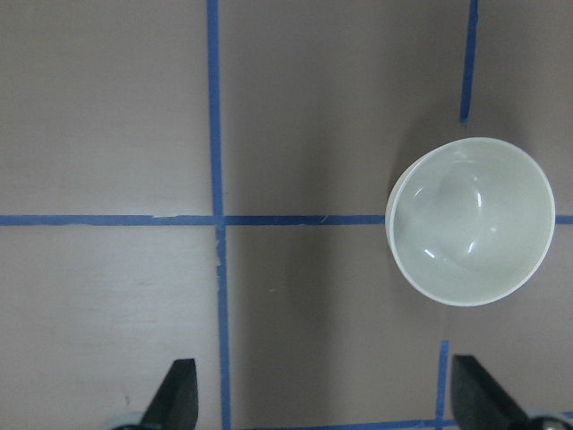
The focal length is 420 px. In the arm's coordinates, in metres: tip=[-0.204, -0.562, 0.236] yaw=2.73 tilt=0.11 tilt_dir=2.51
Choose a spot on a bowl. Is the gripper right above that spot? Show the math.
Bowl: at (470, 210)
Going straight down, the gripper lands at: (274, 238)
Gap right in the image ≈ 0.197 m
Gap up in the image ≈ 0.025 m
Image right, in the arm's axes = (cos(yaw), sin(yaw)) = (cos(2.73), sin(2.73)) = (-0.916, 0.400)
Image up, in the arm's axes = (-sin(yaw), cos(yaw)) = (-0.400, -0.916)
Move = gap right * image right + gap up * image up = 0.197 * (-0.916, 0.400) + 0.025 * (-0.400, -0.916) = (-0.190, 0.056) m
Goal = tip + move = (-0.204, -0.562) + (-0.190, 0.056) = (-0.394, -0.506) m
Length of the move = sqrt((-0.190)^2 + 0.056^2) = 0.198 m
Lined up (within 0.02 m)? 0.198 >= 0.02, so no
